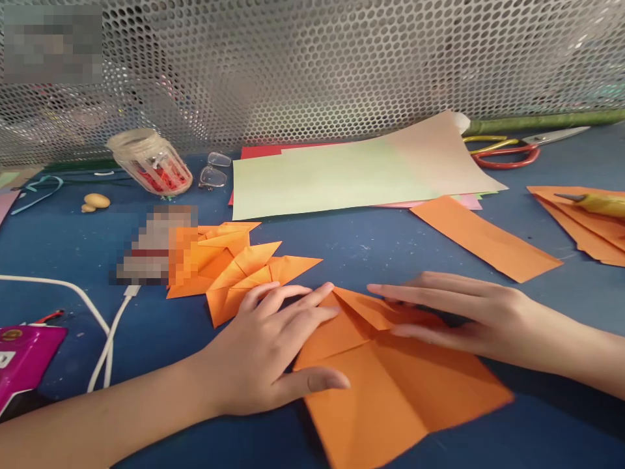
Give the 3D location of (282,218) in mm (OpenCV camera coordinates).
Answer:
(-46, -31, 301)

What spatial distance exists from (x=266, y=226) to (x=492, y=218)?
0.291 meters

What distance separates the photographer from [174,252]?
0.755 ft

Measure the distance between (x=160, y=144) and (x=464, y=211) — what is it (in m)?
0.432

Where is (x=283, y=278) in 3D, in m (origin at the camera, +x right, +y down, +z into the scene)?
(-0.033, 0.066, 0.229)

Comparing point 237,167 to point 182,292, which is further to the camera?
point 237,167

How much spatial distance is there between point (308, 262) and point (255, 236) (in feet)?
0.289

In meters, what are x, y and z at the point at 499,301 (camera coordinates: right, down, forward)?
(0.122, 0.059, 0.167)

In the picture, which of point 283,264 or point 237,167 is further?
point 237,167

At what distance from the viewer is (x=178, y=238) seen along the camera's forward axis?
0.230 metres

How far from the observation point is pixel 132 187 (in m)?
0.339

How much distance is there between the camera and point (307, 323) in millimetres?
170

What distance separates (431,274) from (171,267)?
277mm

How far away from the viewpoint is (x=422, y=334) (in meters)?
0.186

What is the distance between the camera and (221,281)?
0.679 feet

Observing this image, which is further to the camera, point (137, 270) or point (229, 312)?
point (137, 270)

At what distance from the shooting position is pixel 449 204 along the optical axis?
0.324 m

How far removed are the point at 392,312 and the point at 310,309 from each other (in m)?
0.079

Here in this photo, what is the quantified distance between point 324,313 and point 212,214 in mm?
239

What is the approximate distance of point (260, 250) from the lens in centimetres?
24.0

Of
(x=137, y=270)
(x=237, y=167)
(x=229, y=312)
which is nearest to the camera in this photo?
(x=229, y=312)

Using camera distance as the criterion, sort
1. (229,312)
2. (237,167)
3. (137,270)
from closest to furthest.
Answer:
(229,312), (137,270), (237,167)

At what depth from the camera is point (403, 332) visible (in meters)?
0.189
